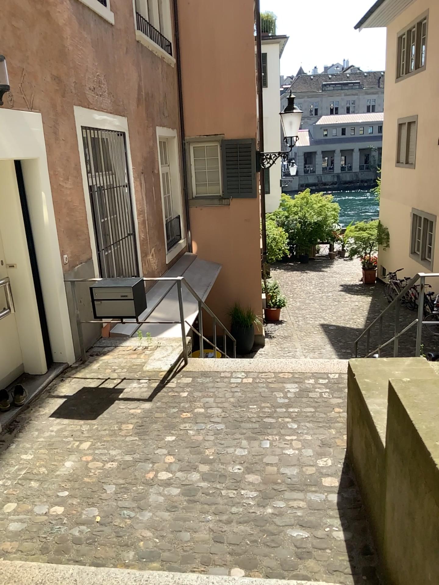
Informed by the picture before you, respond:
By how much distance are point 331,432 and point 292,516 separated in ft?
3.01

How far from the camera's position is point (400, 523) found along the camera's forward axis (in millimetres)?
1959

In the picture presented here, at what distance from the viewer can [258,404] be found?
3959 millimetres

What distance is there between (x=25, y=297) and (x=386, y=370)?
10.9 ft

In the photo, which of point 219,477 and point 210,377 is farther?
point 210,377

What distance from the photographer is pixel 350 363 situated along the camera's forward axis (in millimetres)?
3014

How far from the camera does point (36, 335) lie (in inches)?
185

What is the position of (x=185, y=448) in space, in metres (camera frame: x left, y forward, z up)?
(0.25, 3.43, -1.11)

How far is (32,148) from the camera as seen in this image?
160 inches

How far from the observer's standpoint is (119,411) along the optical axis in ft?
13.0

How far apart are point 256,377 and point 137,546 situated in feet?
6.89

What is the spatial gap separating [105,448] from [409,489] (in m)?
2.30

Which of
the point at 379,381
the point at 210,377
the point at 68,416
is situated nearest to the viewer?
the point at 379,381

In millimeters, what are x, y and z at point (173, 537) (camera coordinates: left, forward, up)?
(252, 2625, -1332)

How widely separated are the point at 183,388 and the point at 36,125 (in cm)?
255

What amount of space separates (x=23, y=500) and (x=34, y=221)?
2.41m

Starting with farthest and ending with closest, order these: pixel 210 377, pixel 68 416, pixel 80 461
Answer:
pixel 210 377
pixel 68 416
pixel 80 461

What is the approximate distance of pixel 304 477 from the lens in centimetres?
305

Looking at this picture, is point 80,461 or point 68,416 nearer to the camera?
point 80,461

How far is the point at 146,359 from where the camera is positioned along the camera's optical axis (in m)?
4.92

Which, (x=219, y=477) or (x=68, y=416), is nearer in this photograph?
(x=219, y=477)

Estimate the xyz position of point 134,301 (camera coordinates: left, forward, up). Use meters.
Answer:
(0.80, 4.52, -0.10)

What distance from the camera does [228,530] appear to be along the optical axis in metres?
2.65
